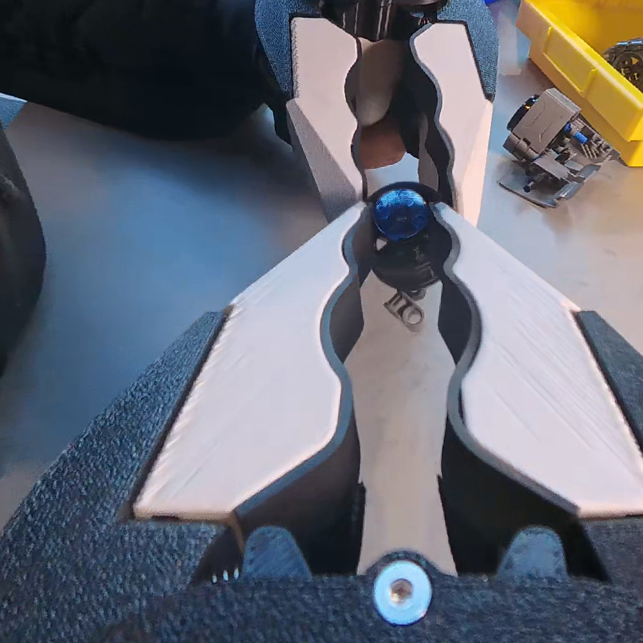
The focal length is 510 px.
Determine the distance from pixel x=25, y=68 to pixel x=153, y=426. In mm, please.
Answer:
347
In this image, which is closer: pixel x=99, y=187 or pixel x=104, y=505?
Answer:
pixel x=104, y=505
Of pixel x=287, y=215 and pixel x=153, y=426, which lies nearer to the camera?
Answer:
pixel x=153, y=426
Quick one: depth of pixel x=25, y=68? In mm, please.
Answer:
337
